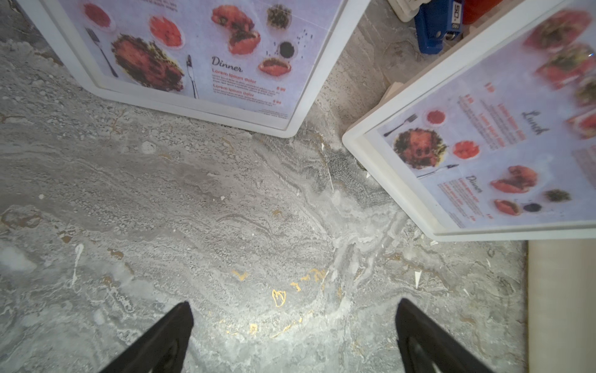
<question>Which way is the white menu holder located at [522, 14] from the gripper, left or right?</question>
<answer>To center on the white menu holder located at [522, 14], the arm must translate right.</answer>
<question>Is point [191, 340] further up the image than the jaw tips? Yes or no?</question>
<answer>No.</answer>
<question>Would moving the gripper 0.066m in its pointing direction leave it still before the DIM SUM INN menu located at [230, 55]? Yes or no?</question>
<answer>Yes</answer>
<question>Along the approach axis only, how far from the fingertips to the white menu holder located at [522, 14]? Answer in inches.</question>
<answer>The axial distance from the jaws to the white menu holder located at [522, 14] is 2.8in.</answer>
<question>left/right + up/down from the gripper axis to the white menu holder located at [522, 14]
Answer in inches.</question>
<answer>In the tool frame, pointing the fingers straight at the white menu holder located at [522, 14] calls for a shift of 4.6in to the right and 4.5in up.</answer>
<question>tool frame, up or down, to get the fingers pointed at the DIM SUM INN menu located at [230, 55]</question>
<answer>In gripper coordinates, the vertical direction toward the DIM SUM INN menu located at [230, 55] is up.</answer>
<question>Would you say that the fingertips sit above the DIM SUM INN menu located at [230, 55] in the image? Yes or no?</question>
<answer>No.</answer>
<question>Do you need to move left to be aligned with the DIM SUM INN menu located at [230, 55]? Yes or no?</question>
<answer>Yes</answer>
